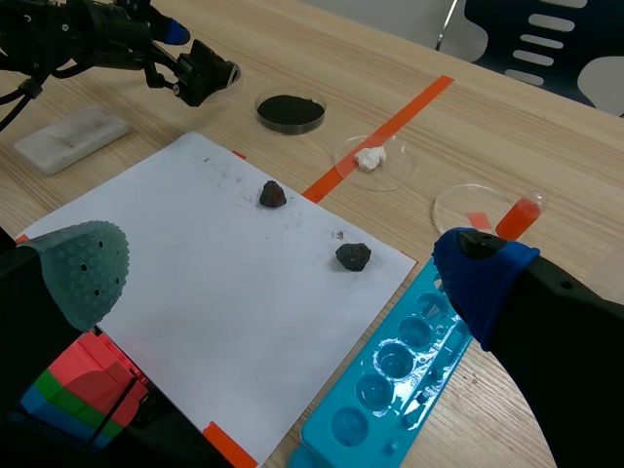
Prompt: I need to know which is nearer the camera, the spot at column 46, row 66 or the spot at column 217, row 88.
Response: The spot at column 46, row 66.

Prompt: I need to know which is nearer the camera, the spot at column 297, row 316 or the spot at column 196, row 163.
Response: The spot at column 297, row 316.

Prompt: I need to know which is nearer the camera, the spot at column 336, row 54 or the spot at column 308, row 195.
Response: The spot at column 308, row 195.

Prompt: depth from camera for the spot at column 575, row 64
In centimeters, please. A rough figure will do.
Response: 103 cm.

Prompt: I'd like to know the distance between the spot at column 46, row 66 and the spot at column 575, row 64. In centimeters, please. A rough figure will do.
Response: 122 cm.

